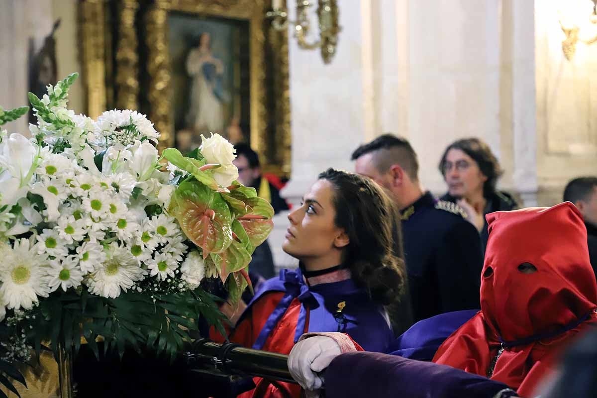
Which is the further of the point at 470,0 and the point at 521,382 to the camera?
the point at 470,0

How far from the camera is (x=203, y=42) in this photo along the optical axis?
10.2 meters

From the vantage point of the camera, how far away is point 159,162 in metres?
1.79

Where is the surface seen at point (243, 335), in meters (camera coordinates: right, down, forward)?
(-0.20, 0.49, 2.77)

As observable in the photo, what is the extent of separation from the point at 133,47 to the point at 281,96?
7.71 ft

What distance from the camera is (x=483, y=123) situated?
5.16 m

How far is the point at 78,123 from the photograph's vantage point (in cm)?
176

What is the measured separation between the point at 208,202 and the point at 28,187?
0.39 m

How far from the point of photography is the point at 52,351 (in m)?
1.64

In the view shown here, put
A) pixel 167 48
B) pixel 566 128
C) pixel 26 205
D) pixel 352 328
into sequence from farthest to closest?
pixel 167 48 → pixel 566 128 → pixel 352 328 → pixel 26 205

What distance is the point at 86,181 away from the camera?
1597 mm

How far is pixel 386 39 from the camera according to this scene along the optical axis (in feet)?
18.2

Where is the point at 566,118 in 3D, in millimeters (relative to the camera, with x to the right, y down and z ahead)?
(1706, -515, 4879)

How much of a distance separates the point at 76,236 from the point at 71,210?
0.06 m

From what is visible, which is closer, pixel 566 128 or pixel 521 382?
pixel 521 382

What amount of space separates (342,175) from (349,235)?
0.77ft

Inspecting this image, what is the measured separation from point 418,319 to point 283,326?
3.50 ft

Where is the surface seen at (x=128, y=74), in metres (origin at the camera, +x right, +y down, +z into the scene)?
(-2.03, -1.48, 9.15)

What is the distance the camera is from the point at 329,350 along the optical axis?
1.54 meters

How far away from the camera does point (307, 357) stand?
4.95 ft

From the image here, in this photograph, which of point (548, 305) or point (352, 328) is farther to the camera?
point (352, 328)

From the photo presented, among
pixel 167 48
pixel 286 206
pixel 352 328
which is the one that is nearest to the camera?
pixel 352 328

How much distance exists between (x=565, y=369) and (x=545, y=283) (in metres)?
1.24
